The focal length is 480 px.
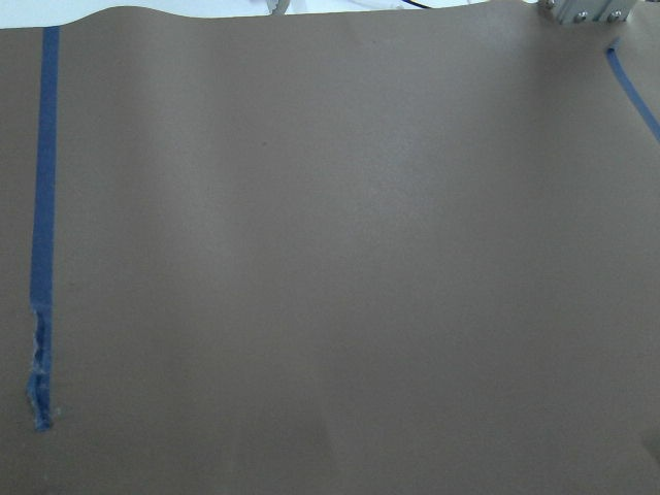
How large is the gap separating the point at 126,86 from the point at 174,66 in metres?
0.03

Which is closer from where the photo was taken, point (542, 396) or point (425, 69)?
point (542, 396)

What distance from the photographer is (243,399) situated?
220 millimetres

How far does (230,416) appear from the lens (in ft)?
0.71

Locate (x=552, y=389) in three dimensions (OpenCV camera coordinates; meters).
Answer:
(0.111, 0.070, 0.241)

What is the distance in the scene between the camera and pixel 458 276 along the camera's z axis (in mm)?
264

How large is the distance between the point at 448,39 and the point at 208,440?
1.038ft

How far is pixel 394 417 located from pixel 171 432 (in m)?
0.10

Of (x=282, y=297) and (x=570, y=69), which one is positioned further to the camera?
(x=570, y=69)

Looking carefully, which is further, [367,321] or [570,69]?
[570,69]

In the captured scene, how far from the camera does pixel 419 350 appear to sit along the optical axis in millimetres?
241

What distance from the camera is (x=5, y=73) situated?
0.29 m

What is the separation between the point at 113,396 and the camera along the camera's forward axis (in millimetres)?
213

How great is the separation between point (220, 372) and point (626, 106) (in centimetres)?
33.7

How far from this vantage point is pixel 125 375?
21.8 centimetres

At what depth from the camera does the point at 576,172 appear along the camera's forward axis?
0.31 meters

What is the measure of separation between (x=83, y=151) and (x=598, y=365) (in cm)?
30.4

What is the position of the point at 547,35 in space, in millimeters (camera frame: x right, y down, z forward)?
(170, -169, 377)

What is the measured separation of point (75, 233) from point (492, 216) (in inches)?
9.13

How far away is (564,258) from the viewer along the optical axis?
0.916 ft

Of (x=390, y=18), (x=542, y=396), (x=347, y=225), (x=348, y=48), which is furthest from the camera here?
(x=390, y=18)

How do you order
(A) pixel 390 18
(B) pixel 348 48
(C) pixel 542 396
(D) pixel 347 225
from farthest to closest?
(A) pixel 390 18, (B) pixel 348 48, (D) pixel 347 225, (C) pixel 542 396

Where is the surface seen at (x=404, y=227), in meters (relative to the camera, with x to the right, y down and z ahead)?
(0.043, -0.013, 0.275)
